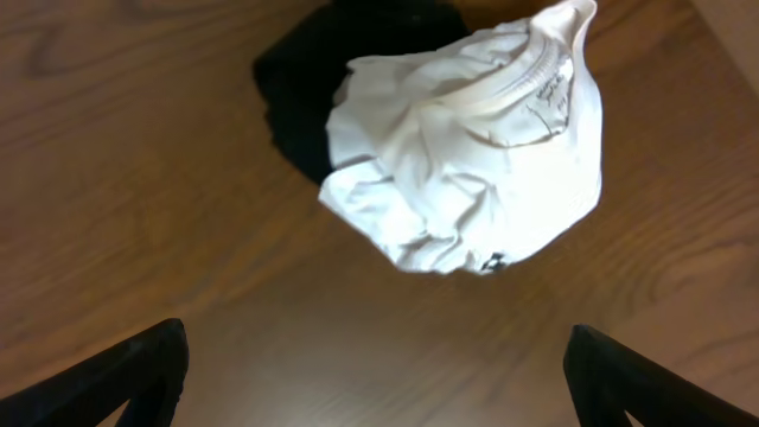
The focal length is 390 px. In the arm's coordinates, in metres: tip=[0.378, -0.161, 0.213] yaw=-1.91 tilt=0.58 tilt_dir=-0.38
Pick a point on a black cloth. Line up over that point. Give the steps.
Black cloth: at (354, 29)
Spot straight below the gripper: (370, 296)
Error right in the image ≈ -0.016 m
Error up in the image ≈ 0.218 m
Image right, in the arm's axes = (cos(yaw), sin(yaw)) = (cos(-1.91), sin(-1.91)) = (-0.333, -0.943)
Image up, in the arm's axes = (-sin(yaw), cos(yaw)) = (0.943, -0.333)
Move = error right × image right + error up × image up = -0.016 × (-0.333, -0.943) + 0.218 × (0.943, -0.333) = (0.211, -0.058) m
Goal = tip + move = (0.378, -0.161) + (0.211, -0.058) = (0.589, -0.219) m
Length of the move = √(0.211² + (-0.058)²) = 0.219 m
Lined up already (within 0.02 m)? 0.219 ≥ 0.02, so no
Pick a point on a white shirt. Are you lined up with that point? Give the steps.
White shirt: at (465, 123)
Spot straight below the gripper: (370, 296)
Error right in the image ≈ 0.056 m
Error up in the image ≈ 0.108 m
Image right, in the arm's axes = (cos(yaw), sin(yaw)) = (cos(-1.91), sin(-1.91)) = (-0.333, -0.943)
Image up, in the arm's axes = (-sin(yaw), cos(yaw)) = (0.943, -0.333)
Move = error right × image right + error up × image up = 0.056 × (-0.333, -0.943) + 0.108 × (0.943, -0.333) = (0.083, -0.089) m
Goal = tip + move = (0.378, -0.161) + (0.083, -0.089) = (0.461, -0.250) m
Length of the move = √(0.083² + (-0.089)²) = 0.122 m
Lined up (within 0.02 m)? 0.122 ≥ 0.02, so no
